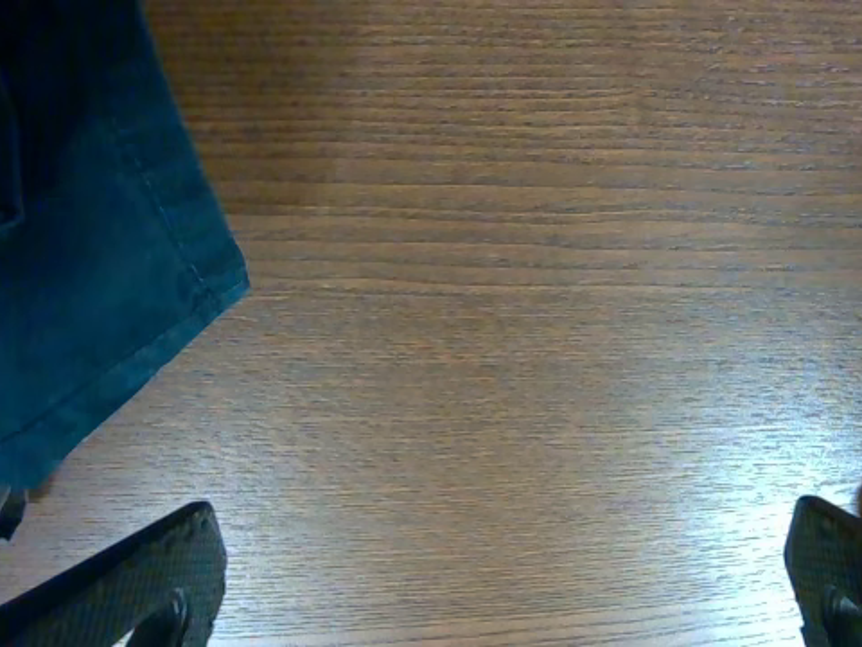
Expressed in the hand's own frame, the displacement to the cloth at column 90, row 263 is 8.5 centimetres left, 3.1 centimetres up and 4.1 centimetres forward.
